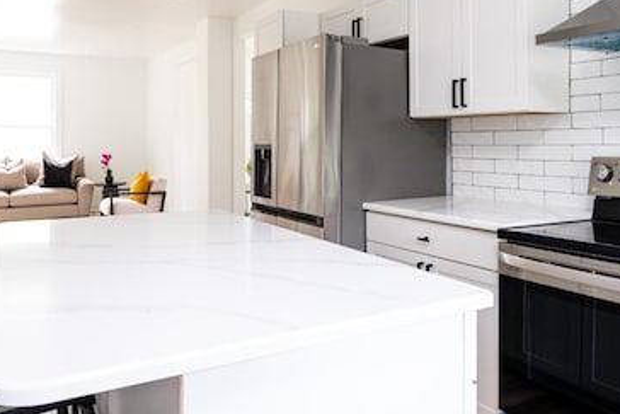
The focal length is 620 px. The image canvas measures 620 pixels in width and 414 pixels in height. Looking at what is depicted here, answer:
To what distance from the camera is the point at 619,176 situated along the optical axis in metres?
2.44

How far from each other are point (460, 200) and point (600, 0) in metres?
1.19

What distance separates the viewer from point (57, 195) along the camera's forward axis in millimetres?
8957

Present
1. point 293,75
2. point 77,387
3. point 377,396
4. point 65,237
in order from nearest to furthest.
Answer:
point 77,387 < point 377,396 < point 65,237 < point 293,75

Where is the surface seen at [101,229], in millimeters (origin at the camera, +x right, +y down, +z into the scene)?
(-736, 80, 2185)

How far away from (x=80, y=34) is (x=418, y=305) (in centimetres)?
794

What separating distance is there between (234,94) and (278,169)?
9.14 feet

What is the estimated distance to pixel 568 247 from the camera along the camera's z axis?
1941 millimetres

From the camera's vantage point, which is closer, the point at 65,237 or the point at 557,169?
the point at 65,237

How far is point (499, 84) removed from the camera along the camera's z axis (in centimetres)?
274

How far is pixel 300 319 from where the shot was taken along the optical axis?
1.02m

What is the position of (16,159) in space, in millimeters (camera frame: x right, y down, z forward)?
(-4532, -727, 9619)

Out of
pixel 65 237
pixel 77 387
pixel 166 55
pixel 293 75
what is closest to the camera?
pixel 77 387

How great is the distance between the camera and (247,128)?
20.2 ft

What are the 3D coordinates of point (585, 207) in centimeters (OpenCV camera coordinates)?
(121, 0, 270)

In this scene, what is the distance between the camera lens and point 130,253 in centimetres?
169

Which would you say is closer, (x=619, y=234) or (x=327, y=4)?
(x=619, y=234)

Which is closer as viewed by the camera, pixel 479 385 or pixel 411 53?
pixel 479 385

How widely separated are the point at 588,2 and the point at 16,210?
8195 mm

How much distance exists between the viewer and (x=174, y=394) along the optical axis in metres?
0.98

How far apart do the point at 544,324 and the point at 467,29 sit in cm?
147

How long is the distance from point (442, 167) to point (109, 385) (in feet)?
9.55

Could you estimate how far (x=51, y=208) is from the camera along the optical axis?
29.3 feet
